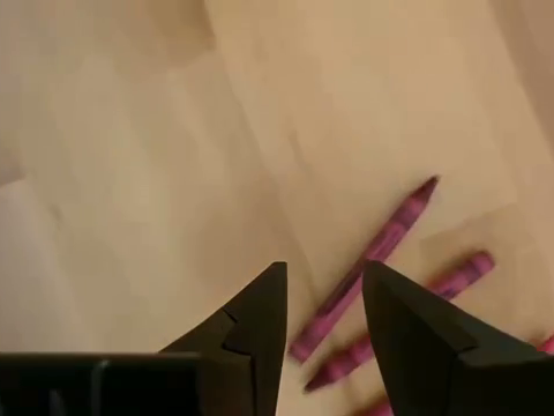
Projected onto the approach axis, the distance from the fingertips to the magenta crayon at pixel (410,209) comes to 4.6 centimetres.
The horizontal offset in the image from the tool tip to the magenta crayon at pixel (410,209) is 3.6 centimetres to the right.
